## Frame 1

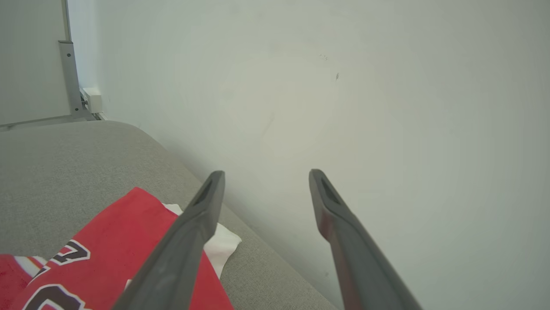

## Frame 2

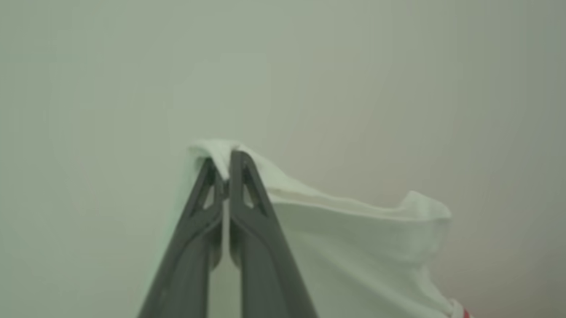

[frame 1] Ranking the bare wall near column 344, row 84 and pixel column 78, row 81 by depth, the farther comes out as pixel column 78, row 81.
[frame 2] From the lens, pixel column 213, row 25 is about 30.0 cm away.
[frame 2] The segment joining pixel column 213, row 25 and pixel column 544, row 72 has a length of 37.4 cm.
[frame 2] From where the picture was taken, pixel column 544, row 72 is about 43.3 cm away.
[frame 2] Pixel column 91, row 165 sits 27.8 cm from the camera.
